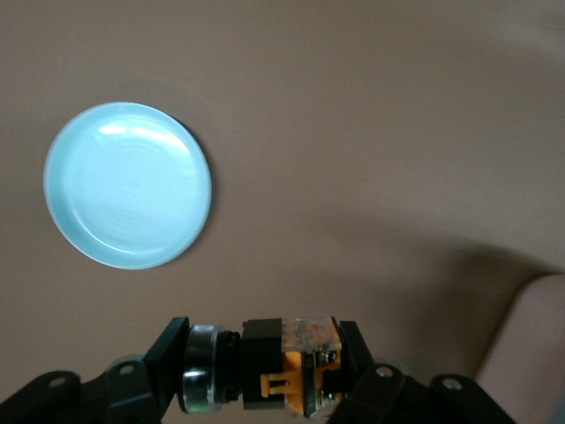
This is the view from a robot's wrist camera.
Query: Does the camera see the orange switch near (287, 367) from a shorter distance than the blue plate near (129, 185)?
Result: yes
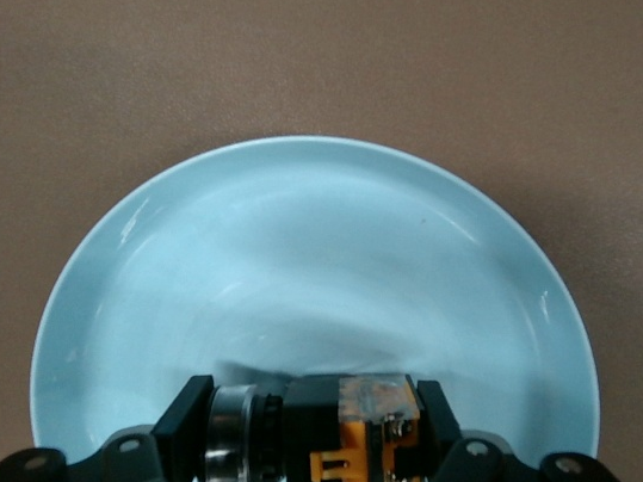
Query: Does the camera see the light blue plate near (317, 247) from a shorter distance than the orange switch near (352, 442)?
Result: no
